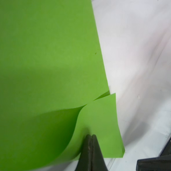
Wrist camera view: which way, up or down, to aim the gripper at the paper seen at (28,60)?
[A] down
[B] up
B
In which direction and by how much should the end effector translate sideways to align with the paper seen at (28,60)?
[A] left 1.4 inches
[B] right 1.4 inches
A
